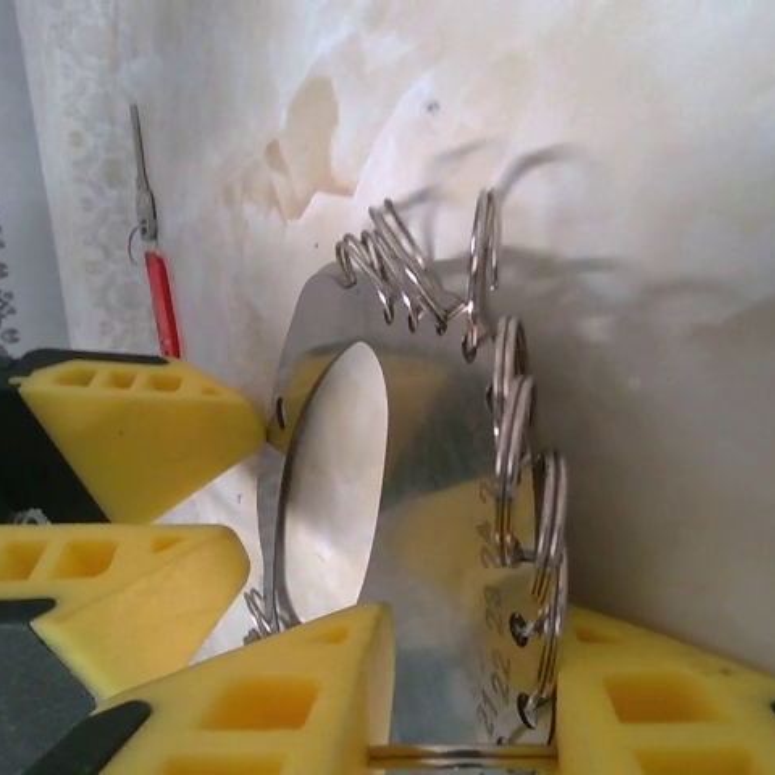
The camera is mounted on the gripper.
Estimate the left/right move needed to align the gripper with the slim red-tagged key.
left 5 inches

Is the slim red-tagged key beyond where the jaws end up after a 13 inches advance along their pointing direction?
no

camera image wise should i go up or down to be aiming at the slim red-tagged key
up

